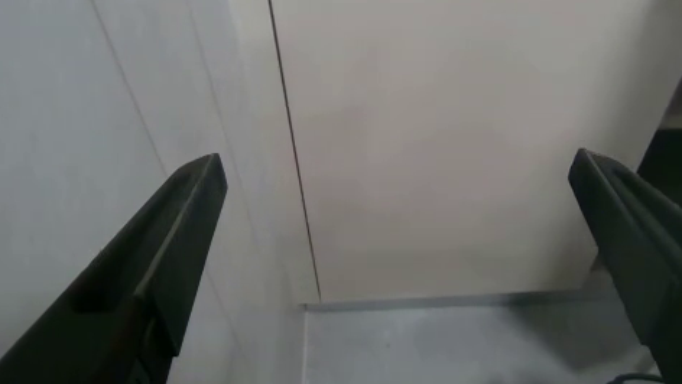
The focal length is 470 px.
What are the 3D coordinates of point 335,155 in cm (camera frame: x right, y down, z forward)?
(-0.5, -4.4, 55.3)

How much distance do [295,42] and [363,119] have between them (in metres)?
0.112

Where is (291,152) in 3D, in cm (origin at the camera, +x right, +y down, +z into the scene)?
(-5.7, -4.7, 55.1)

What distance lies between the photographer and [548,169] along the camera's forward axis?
573 mm

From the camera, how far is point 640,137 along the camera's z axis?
543 mm

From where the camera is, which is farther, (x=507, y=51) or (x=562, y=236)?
(x=562, y=236)

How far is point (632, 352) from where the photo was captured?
2.352 feet

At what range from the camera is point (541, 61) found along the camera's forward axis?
47.3 cm

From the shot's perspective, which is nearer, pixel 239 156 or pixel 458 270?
pixel 239 156

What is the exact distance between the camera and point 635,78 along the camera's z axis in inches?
19.16

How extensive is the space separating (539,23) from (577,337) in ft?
1.744

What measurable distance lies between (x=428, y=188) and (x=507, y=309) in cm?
32.2

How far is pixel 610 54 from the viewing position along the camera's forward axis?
46.7 centimetres

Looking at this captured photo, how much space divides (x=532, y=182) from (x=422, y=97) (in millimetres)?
201

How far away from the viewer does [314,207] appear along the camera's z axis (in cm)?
60.7

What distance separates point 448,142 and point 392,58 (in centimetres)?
12.5

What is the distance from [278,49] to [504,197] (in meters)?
0.339

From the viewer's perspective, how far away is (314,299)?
74.7 cm

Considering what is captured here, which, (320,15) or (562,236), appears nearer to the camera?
(320,15)

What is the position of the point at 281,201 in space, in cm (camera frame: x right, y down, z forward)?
(-7.4, 1.2, 59.6)

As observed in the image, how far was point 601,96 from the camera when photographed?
1.646ft
